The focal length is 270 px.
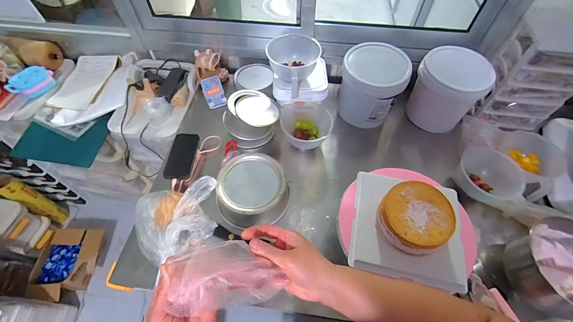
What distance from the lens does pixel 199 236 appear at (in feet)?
2.199

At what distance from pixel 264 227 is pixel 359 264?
25.5 cm

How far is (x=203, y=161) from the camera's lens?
2.899 feet

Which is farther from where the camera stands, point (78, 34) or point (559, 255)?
point (78, 34)

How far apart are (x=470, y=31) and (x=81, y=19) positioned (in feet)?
5.216

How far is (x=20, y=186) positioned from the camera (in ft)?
4.086

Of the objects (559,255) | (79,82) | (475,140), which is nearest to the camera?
(559,255)

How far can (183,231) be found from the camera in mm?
656

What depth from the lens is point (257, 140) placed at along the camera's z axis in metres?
0.869

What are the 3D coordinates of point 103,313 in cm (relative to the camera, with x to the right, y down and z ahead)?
(-83.4, 69.7, 124.4)

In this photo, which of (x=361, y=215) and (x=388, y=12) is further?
(x=388, y=12)

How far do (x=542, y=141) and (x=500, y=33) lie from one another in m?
0.348

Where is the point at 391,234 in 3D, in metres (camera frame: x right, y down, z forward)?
(0.207, 0.146, 0.539)

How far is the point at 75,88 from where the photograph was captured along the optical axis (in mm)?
1027

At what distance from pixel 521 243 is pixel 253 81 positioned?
2.759 ft

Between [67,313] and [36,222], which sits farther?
[36,222]

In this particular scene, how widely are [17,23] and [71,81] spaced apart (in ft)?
1.003

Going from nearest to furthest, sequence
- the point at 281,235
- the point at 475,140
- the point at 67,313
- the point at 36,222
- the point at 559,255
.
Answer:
the point at 281,235
the point at 559,255
the point at 475,140
the point at 67,313
the point at 36,222

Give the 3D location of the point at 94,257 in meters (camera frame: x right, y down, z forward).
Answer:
(-0.874, 0.441, 1.243)

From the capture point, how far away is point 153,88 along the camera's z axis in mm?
968

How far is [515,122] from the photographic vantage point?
0.880 m

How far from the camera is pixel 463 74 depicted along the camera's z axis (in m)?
0.826

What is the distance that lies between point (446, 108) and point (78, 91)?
1307mm
